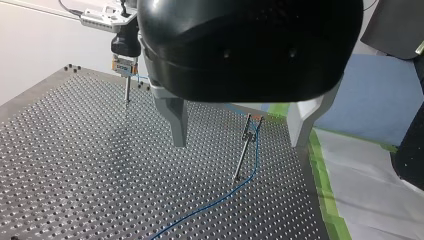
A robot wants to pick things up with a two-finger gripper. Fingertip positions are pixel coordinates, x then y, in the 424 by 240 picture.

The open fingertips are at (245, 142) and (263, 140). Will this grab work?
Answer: No

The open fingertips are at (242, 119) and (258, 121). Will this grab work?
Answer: No

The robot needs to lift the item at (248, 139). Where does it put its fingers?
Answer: [[241, 126], [253, 132]]

